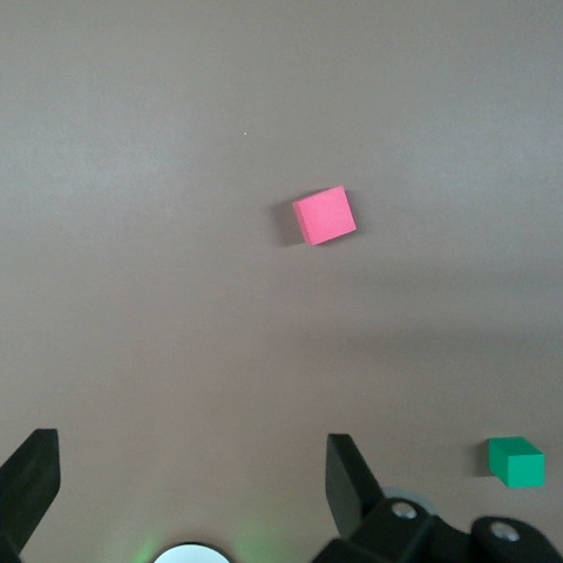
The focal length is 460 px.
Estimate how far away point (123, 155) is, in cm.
62.9
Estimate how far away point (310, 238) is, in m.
0.583
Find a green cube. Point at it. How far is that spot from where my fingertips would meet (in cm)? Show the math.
Where the fingertips would meet: at (193, 458), depth: about 16.4 cm
Green cube: at (516, 462), depth: about 63.1 cm
Ahead = object depth - fingertip depth = 63.1 - 16.4 = 46.7 cm
Right of the fingertips: about 42.3 cm
Down from the fingertips: about 18.5 cm
Distance = sqrt(ahead^2 + right^2 + down^2) = sqrt(46.7^2 + 42.3^2 + 18.5^2) = 65.7 cm
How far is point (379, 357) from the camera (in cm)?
66.3
